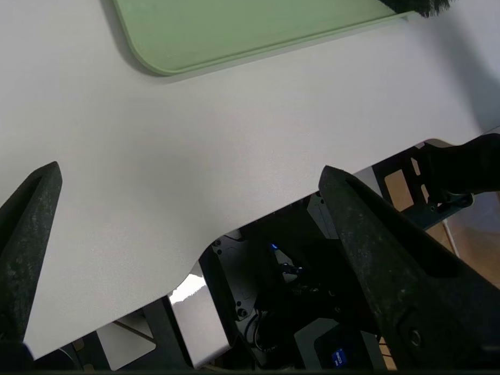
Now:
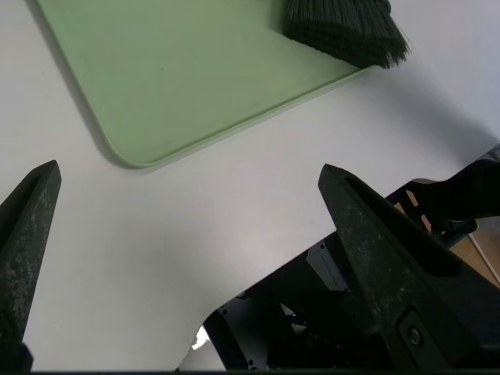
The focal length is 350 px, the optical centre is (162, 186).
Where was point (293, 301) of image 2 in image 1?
[290, 247]
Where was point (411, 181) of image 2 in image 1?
[424, 141]
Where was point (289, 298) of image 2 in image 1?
[288, 244]
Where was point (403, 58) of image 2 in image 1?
[446, 4]
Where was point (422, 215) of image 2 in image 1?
[422, 185]
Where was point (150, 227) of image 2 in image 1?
[163, 141]
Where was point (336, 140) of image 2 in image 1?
[362, 84]
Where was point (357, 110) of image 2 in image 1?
[387, 58]
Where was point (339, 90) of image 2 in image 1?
[373, 33]
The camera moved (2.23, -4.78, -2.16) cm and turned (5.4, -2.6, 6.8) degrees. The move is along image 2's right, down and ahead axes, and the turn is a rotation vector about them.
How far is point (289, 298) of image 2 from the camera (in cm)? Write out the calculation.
Same point in image 1: (288, 244)
Lens distortion: small
Without the rotation = (288, 244) rotated by (-5.4, 2.6, -6.8) degrees = (317, 263)
Shift in y = 263 − 298 = -35 px
Pixels from centre = 263 − 186 = 77 px
Depth = (focal length × move down − pixels from centre × move ahead) / shift = (350 × (-4.78) − 77 × (-2.16)) / (-35) = (-1673 − (-166.32)) / (-35) = -1506.68 / (-35) = 43.0 cm
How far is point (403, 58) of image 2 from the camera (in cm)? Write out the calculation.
Same point in image 1: (446, 4)
Lens distortion: small
Without the rotation = (446, 4) rotated by (-5.4, 2.6, -6.8) degrees = (437, 6)
Shift in y = 6 − 58 = -52 px
Pixels from centre = 6 − 186 = -180 px
Depth = (focal length × move down − pixels from centre × move ahead) / shift = (350 × (-4.78) − (-180) × (-2.16)) / (-52) = (-1673 − 388.8) / (-52) = -2061.8 / (-52) = 39.7 cm
